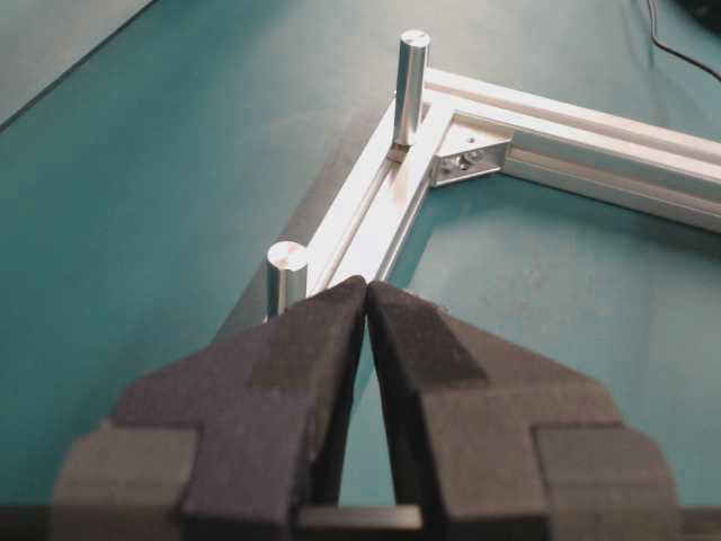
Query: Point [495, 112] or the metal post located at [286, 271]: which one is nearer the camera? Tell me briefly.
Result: The metal post located at [286, 271] is closer to the camera.
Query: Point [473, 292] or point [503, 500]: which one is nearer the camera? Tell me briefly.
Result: Point [503, 500] is closer to the camera.
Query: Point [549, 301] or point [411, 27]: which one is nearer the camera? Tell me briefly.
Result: Point [549, 301] is closer to the camera.
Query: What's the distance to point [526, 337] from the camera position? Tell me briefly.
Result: Looks like 0.298 metres.
